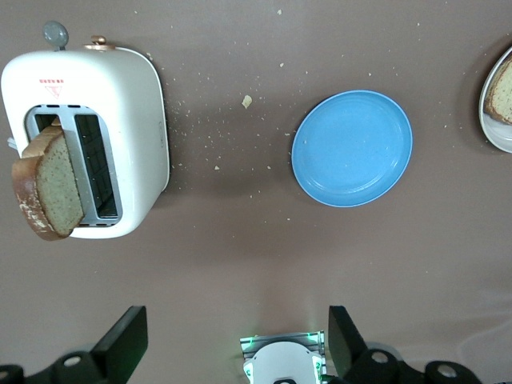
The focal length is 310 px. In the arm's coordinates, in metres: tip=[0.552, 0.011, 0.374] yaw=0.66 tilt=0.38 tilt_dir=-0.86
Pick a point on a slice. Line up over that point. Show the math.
Slice: pixel (43, 175)
Going straight down, the gripper lands at: (246, 127)
Offset right in the image: about -0.196 m
Offset up in the image: about 0.015 m (as if seen from straight overhead; perspective puts the point's pixel below the landing spot)
Image right, in the arm's axes = (cos(yaw), sin(yaw)) = (cos(0.66), sin(0.66)) = (0.790, 0.613)
Image up, in the arm's axes = (-sin(yaw), cos(yaw)) = (-0.613, 0.790)
Move = offset right * image right + offset up * image up = -0.196 * (0.790, 0.613) + 0.015 * (-0.613, 0.790) = (-0.164, -0.108) m
Goal = tip + move = (0.552, 0.011) + (-0.164, -0.108) = (0.388, -0.097) m
Distance to move = sqrt((-0.164)^2 + (-0.108)^2) = 0.196 m
Lined up before the move (within 0.02 m)? 0.196 >= 0.02, so no
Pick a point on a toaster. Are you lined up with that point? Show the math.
Toaster: pixel (102, 90)
Going straight down, the gripper lands at: (246, 127)
Offset right in the image: about -0.146 m
Offset up in the image: about 0.086 m
Image right, in the arm's axes = (cos(yaw), sin(yaw)) = (cos(0.66), sin(0.66)) = (0.790, 0.613)
Image up, in the arm's axes = (-sin(yaw), cos(yaw)) = (-0.613, 0.790)
Move = offset right * image right + offset up * image up = -0.146 * (0.790, 0.613) + 0.086 * (-0.613, 0.790) = (-0.168, -0.022) m
Goal = tip + move = (0.552, 0.011) + (-0.168, -0.022) = (0.384, -0.011) m
Distance to move = sqrt((-0.168)^2 + (-0.022)^2) = 0.169 m
Lined up (within 0.02 m)? 0.169 >= 0.02, so no
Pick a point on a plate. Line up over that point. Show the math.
Plate: pixel (353, 143)
Going straight down, the gripper lands at: (246, 127)
Offset right in the image: about 0.177 m
Offset up in the image: about -0.030 m
Image right, in the arm's axes = (cos(yaw), sin(yaw)) = (cos(0.66), sin(0.66)) = (0.790, 0.613)
Image up, in the arm's axes = (-sin(yaw), cos(yaw)) = (-0.613, 0.790)
Move = offset right * image right + offset up * image up = 0.177 * (0.790, 0.613) + (-0.030) * (-0.613, 0.790) = (0.158, 0.085) m
Goal = tip + move = (0.552, 0.011) + (0.158, 0.085) = (0.710, 0.096) m
Distance to move = sqrt(0.158^2 + 0.085^2) = 0.179 m
Lined up before the move (within 0.02 m)? 0.179 >= 0.02, so no
